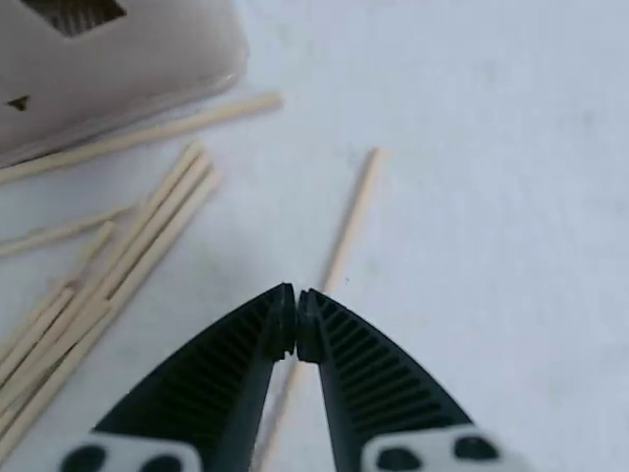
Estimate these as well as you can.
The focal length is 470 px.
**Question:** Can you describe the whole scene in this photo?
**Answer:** Several thin, pale wooden sticks lie on a white surface, most of them gathered on the left and one lying apart near the middle. Part of a pale container with rounded corners shows at the top left. Two black, ridged gripper fingers reach in from the bottom edge.

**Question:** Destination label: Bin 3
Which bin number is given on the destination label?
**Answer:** The label gives bin 3.

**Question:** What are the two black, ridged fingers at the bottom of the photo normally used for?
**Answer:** They are normally used for gripping and picking up objects.

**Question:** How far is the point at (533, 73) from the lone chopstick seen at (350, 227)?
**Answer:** 10.1 cm.

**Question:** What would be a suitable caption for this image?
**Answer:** A black gripper hovers over thin wooden sticks on a white surface.

